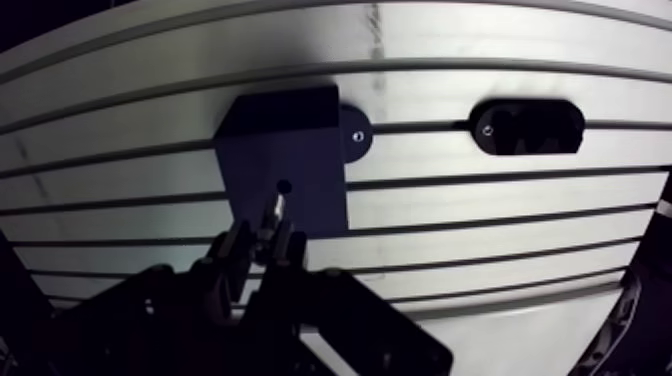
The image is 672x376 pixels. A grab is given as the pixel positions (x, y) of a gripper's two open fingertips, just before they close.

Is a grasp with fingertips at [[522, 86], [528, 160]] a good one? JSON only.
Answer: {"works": true}

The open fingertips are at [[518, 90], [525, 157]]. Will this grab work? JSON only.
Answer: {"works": true}

